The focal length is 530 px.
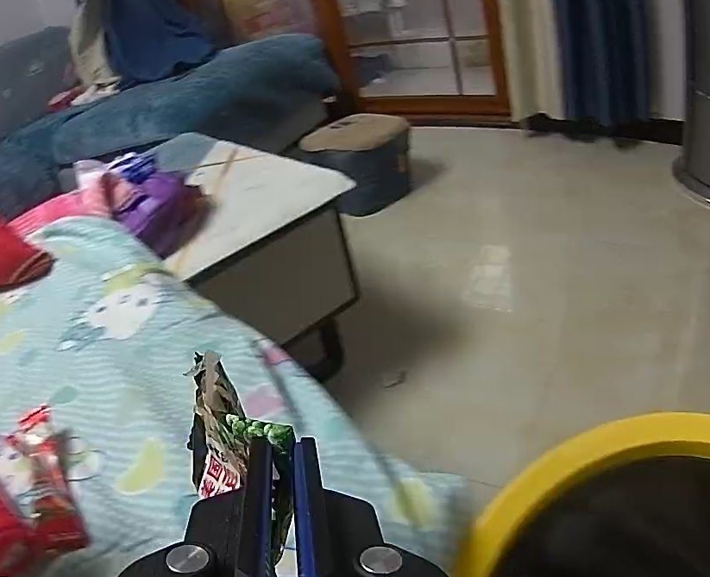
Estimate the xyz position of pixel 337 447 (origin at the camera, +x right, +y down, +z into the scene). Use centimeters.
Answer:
(-0.8, 8.1, 26.2)

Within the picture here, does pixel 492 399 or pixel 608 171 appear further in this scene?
pixel 608 171

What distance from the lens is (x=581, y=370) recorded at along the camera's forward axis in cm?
99.4

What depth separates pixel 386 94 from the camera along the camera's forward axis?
95.21 inches

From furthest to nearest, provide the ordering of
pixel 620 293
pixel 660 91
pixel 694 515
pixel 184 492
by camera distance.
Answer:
pixel 660 91 → pixel 620 293 → pixel 694 515 → pixel 184 492

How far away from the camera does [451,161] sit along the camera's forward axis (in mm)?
1865

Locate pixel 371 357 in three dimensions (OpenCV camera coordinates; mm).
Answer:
(36, 147, 1133)

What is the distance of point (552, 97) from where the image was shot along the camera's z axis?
5.740ft

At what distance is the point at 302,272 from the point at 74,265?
0.468 m

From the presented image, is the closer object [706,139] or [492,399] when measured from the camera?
[492,399]

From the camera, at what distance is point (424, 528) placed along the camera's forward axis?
226 millimetres

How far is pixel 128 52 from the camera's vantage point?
2163mm

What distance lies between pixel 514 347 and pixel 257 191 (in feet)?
2.004

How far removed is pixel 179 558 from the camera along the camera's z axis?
2.83 inches

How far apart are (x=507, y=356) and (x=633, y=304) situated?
352mm

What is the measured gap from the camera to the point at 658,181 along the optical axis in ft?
4.983

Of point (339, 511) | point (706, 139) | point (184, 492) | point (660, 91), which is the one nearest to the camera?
point (339, 511)

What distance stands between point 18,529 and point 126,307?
0.719 ft

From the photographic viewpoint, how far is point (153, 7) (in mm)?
2211

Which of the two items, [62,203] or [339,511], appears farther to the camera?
[62,203]

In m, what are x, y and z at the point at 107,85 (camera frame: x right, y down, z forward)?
(-1.135, -0.987, 2.182)

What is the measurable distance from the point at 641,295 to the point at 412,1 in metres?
1.633

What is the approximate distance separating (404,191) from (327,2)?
44.63 inches
